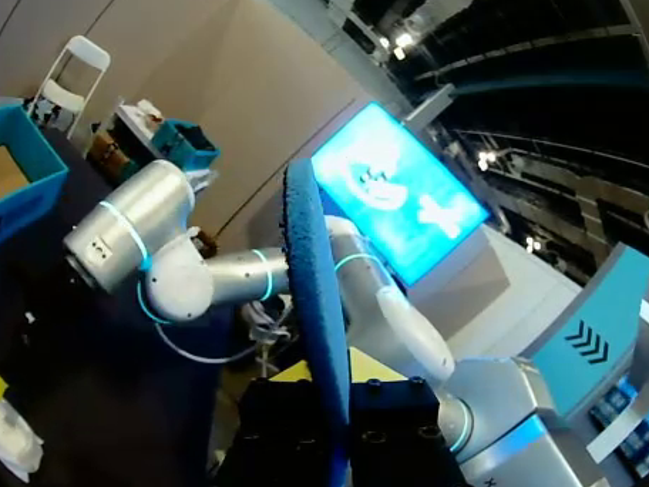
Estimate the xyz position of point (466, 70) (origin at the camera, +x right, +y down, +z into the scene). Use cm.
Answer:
(326.1, -404.3, 562.7)

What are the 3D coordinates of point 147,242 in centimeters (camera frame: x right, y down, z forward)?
(-21.6, 0.1, 32.2)

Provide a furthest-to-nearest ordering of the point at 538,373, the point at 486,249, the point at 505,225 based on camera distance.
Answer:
the point at 505,225 → the point at 486,249 → the point at 538,373

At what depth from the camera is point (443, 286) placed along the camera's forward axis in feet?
7.947

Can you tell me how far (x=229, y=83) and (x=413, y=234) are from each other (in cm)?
178.7

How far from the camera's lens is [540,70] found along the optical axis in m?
3.776

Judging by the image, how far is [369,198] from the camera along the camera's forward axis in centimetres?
181.6

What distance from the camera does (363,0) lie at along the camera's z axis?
5540 millimetres

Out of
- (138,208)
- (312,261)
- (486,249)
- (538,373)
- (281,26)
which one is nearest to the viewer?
(312,261)

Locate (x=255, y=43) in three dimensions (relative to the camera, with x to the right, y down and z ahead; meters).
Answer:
(-0.573, -1.569, 1.959)

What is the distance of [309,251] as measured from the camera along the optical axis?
65mm

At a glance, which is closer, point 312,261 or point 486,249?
point 312,261

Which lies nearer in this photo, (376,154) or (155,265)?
(155,265)

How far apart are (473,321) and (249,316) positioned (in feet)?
7.144

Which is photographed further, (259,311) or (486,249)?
(486,249)

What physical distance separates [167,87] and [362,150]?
177.1 centimetres

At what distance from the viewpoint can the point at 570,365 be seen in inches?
55.00

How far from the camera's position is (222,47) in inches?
77.62

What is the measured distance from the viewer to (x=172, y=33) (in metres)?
1.834

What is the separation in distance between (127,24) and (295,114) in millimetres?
1623

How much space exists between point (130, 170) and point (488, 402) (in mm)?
1958

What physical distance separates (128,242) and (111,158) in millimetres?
1646

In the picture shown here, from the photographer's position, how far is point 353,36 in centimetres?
664.4
